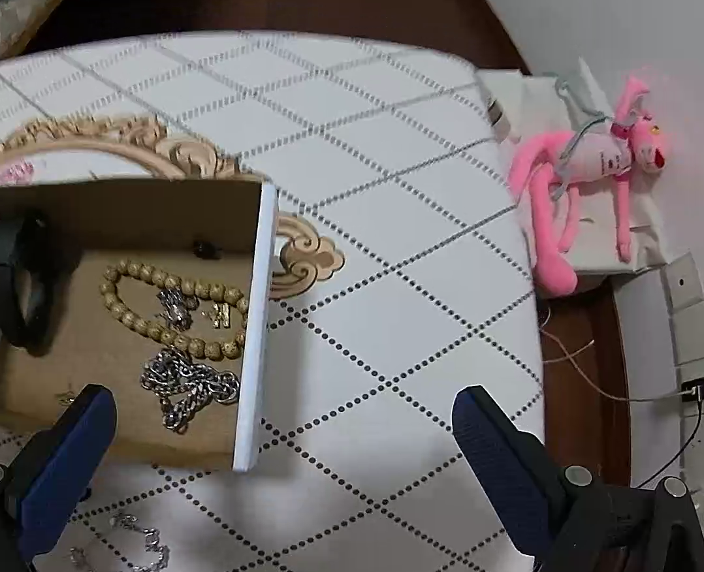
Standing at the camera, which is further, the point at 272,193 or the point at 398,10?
the point at 398,10

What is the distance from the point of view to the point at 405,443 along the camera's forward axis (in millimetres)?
207

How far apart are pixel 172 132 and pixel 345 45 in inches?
6.88

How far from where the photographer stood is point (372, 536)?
186 millimetres

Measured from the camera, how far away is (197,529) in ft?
0.562

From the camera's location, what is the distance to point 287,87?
0.934 ft

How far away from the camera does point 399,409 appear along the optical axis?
0.699ft

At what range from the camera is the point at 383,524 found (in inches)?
7.45

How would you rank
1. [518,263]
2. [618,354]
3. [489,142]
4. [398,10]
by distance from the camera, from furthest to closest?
1. [398,10]
2. [618,354]
3. [489,142]
4. [518,263]

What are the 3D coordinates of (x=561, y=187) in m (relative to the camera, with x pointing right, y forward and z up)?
(0.366, 0.612, 0.161)

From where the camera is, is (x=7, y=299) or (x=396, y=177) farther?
(x=396, y=177)

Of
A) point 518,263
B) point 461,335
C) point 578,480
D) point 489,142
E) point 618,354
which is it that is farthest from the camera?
point 618,354

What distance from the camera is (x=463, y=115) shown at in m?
0.303

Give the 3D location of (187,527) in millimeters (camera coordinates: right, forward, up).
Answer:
(-80, 171, -129)

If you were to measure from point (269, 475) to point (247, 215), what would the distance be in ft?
0.438

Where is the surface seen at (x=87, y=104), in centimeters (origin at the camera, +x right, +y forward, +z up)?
(-21.3, 25.4, 15.2)

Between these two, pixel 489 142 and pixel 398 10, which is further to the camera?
pixel 398 10

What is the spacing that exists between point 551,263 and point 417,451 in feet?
1.329

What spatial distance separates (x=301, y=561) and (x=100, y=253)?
0.214m

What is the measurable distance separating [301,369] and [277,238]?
0.080m

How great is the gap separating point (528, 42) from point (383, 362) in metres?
1.119

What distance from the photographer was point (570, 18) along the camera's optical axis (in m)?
0.698

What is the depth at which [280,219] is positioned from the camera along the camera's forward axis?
242mm
